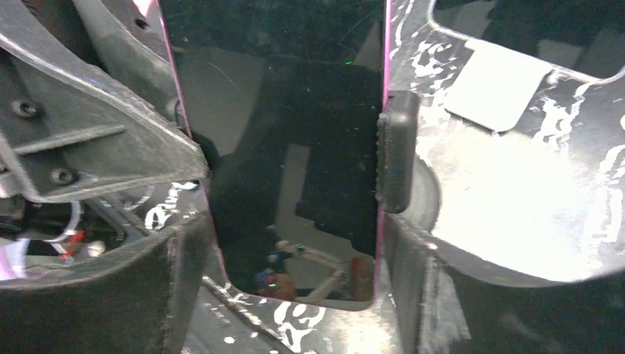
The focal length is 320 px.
Tell me the distance from the camera to the phone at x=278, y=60. Give it in centimeters. Round it. -> 9 centimetres
